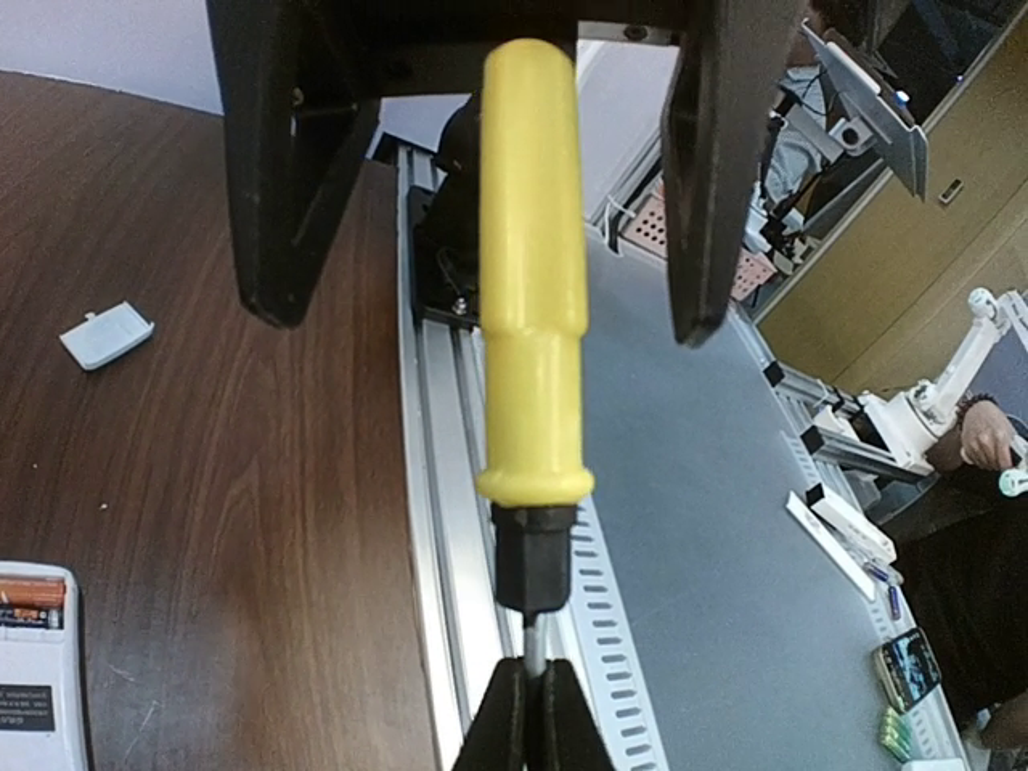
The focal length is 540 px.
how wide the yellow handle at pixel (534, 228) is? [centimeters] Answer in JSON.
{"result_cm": 1.6}

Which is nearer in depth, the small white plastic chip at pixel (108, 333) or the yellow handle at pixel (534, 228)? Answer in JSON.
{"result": "yellow handle"}

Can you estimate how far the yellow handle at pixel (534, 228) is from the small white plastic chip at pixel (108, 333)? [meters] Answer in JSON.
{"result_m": 0.282}

